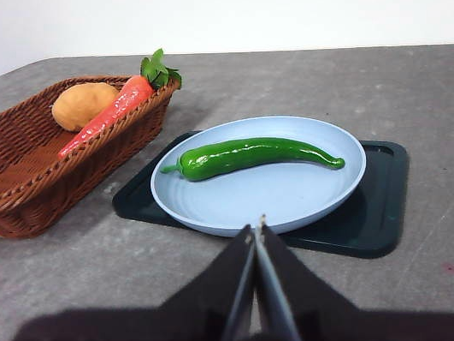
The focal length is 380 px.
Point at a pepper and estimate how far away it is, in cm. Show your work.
Location: (249, 155)
Opposite edges: (176, 163), (324, 150)
Apparent size = sqrt((324 - 176)**2 + (163 - 150)**2) = 149 px
Real size ~ 14.4 cm
Distance = focal length * real size / apparent size = 380 * 14.4 / 149 = 36.7 cm
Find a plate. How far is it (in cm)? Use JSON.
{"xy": [309, 191], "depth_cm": 34.6}
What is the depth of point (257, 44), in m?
0.759
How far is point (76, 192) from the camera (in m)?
0.374
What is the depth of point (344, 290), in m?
0.258
